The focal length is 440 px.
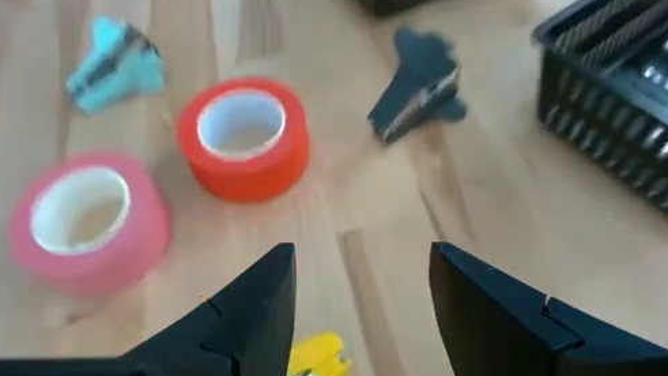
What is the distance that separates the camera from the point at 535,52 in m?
0.261

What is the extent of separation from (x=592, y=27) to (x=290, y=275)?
0.207 m

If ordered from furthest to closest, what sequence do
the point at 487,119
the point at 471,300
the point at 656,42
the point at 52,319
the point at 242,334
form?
the point at 656,42 → the point at 487,119 → the point at 52,319 → the point at 471,300 → the point at 242,334

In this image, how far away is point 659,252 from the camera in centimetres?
18.9

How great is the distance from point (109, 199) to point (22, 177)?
59mm

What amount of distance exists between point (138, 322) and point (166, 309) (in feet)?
0.041

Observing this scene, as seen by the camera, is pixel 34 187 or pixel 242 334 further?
pixel 34 187

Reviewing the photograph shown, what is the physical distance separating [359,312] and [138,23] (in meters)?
0.245

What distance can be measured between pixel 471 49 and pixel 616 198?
4.61 inches

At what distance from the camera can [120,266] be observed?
0.183m

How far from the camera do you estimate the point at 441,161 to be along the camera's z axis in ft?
0.726

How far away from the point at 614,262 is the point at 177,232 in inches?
7.62

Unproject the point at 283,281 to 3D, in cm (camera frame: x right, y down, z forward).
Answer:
(-1.0, 1.8, 8.6)

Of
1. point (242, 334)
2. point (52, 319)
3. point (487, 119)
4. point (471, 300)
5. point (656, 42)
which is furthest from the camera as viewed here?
point (656, 42)

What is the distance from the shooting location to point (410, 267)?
19.1 centimetres

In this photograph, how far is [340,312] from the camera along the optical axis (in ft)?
0.597

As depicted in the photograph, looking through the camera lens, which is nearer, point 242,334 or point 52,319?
point 242,334

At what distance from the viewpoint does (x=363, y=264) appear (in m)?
0.193

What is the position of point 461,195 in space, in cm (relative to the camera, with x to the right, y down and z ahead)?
(6.0, 0.4, 21.0)

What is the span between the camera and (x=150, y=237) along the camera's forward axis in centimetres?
19.0

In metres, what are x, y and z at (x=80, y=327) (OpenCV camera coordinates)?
(-0.106, 0.059, 0.184)

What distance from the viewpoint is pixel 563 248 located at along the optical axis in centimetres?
19.2
